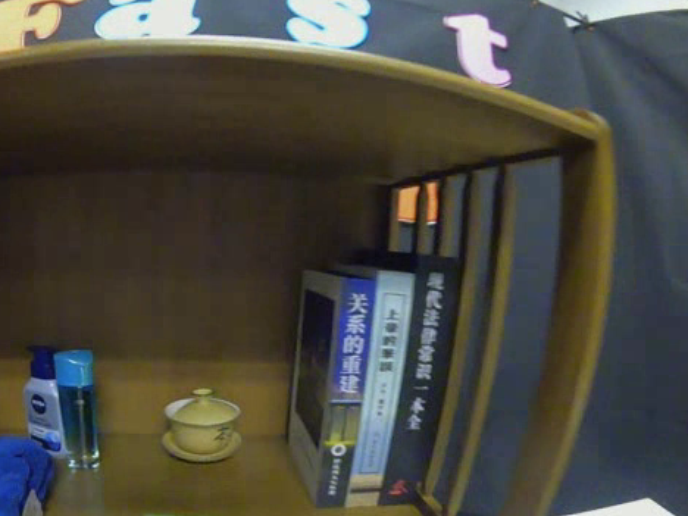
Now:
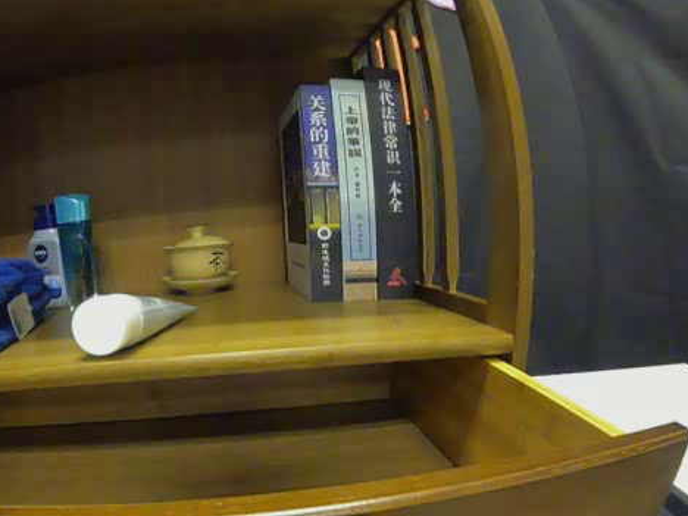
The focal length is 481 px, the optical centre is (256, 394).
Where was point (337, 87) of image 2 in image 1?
[383, 283]
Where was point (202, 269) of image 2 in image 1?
[206, 444]
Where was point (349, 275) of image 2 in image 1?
[354, 486]
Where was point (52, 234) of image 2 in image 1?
[51, 387]
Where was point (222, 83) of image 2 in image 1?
[246, 207]
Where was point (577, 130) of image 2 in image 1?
hidden
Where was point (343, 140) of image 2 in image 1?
[377, 351]
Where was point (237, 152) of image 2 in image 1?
[252, 295]
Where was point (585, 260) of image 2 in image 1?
hidden
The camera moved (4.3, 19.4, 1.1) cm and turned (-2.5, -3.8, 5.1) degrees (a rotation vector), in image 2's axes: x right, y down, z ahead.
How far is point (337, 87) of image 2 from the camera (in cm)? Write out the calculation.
In image 1: (383, 283)
Lens distortion: too large to triangulate
Depth by eye ≈ 35.1 cm
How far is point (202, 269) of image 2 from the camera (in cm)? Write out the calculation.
In image 1: (206, 444)
Lens distortion: too large to triangulate
Depth by eye ≈ 51.0 cm
